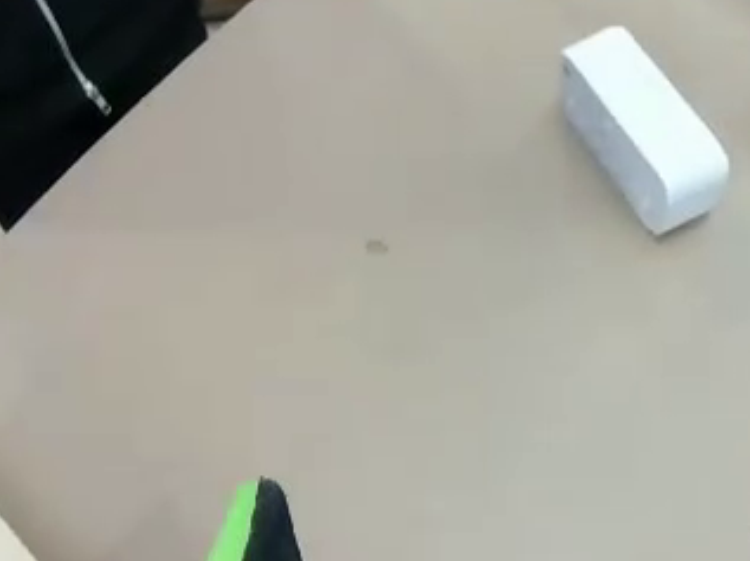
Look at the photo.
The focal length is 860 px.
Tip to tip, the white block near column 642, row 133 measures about 13.9 centimeters.
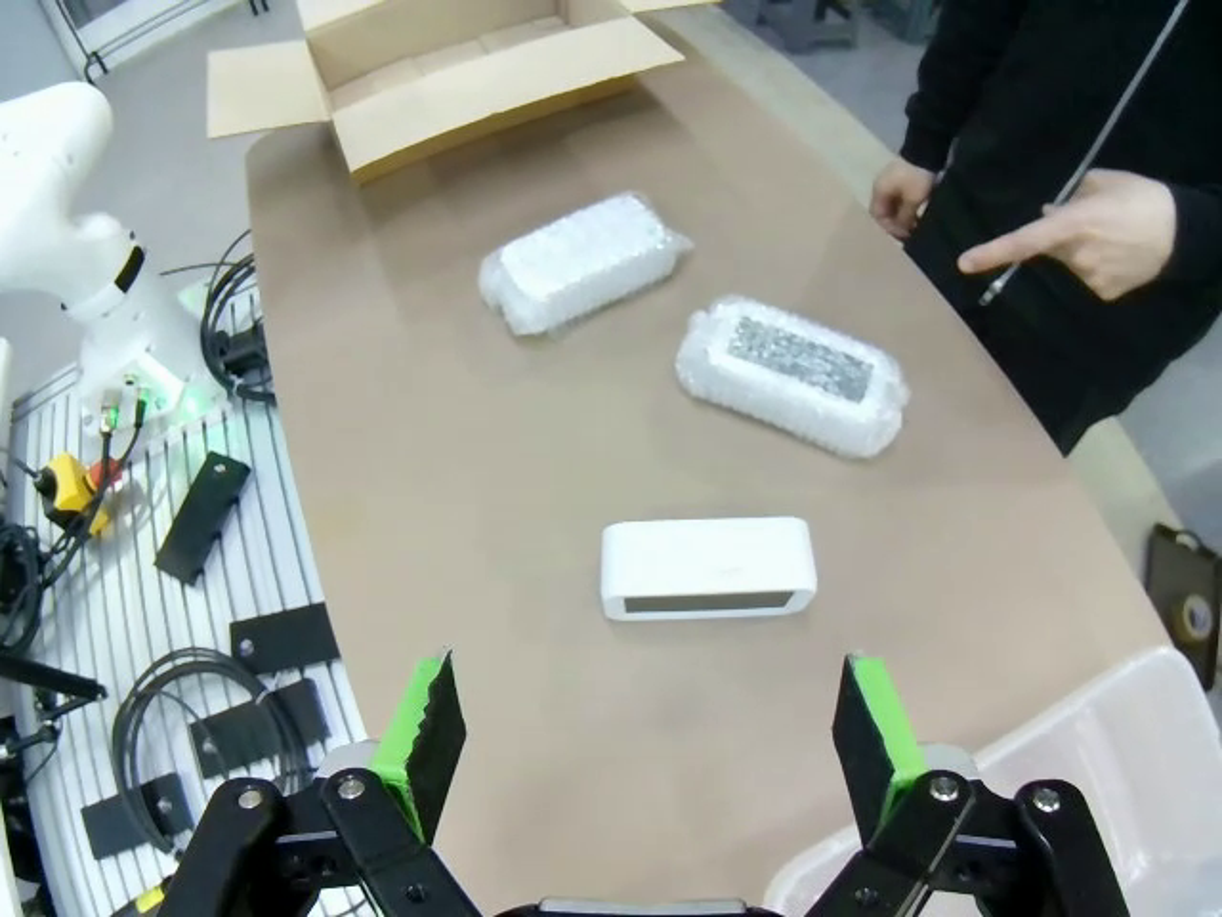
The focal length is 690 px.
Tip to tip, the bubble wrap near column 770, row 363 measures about 17.5 centimeters.
